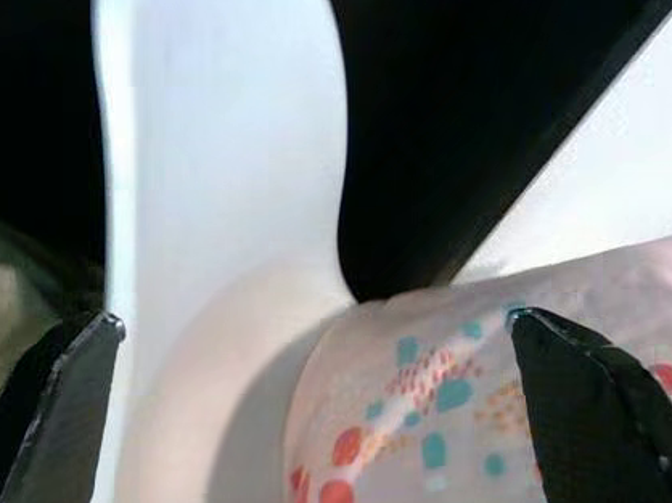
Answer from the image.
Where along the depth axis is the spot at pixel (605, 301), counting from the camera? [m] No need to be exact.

0.49

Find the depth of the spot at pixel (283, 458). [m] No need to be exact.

0.60

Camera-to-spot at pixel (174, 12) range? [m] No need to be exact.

0.36

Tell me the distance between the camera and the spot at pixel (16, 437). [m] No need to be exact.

0.07

